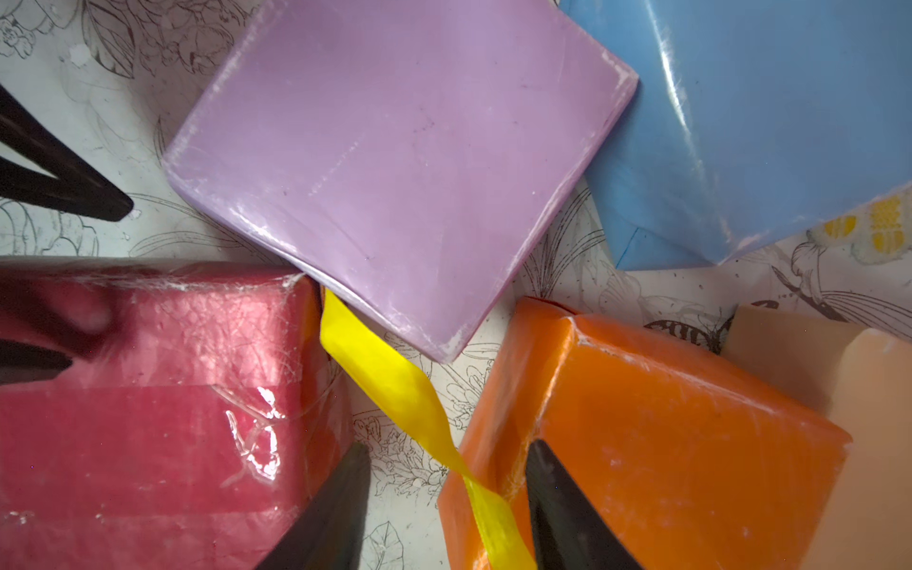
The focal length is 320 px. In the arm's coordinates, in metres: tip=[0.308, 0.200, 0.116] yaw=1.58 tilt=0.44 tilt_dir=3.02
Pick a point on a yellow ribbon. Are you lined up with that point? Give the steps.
Yellow ribbon: pixel (394, 381)
Where the gripper would land: (446, 430)
Gap right in the image ≈ -0.020 m
Gap up in the image ≈ 0.015 m
Image right, in the arm's axes = (cos(yaw), sin(yaw)) = (cos(1.58), sin(1.58)) = (-0.009, 1.000)
Image up, in the arm's axes = (-sin(yaw), cos(yaw)) = (-1.000, -0.009)
Move = gap right × image right + gap up × image up = -0.020 × (-0.009, 1.000) + 0.015 × (-1.000, -0.009) = (-0.015, -0.020) m
New position = tip + move = (0.308, 0.200) + (-0.015, -0.020) = (0.293, 0.180) m
Distance to move = √((-0.015)² + (-0.020)²) = 0.025 m
Lined up (within 0.02 m)? 0.025 ≥ 0.02, so no
